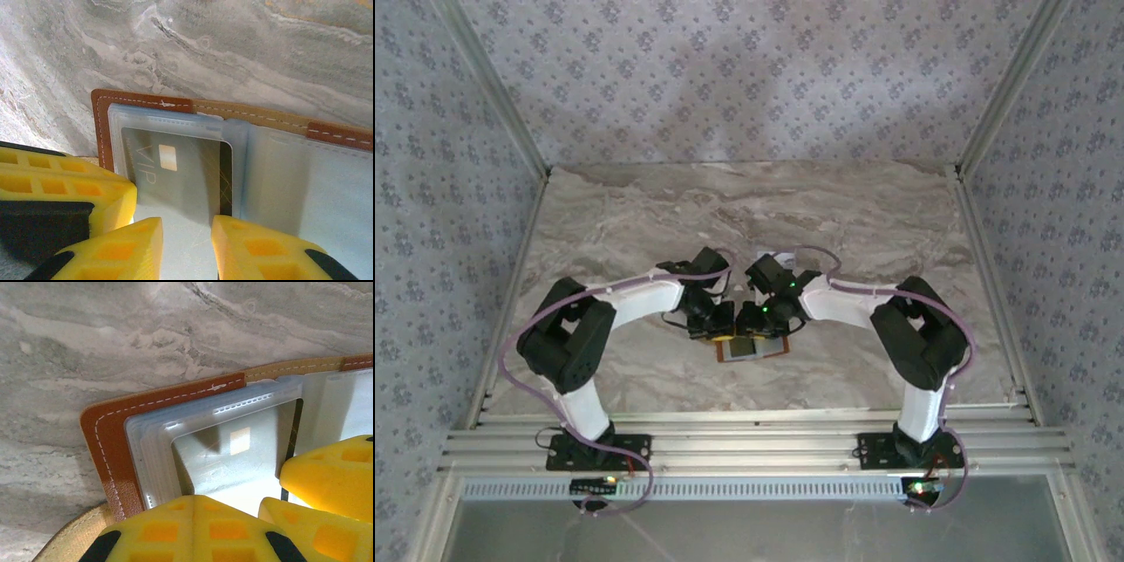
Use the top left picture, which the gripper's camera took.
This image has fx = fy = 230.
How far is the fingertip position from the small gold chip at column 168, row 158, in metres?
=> around 0.030m
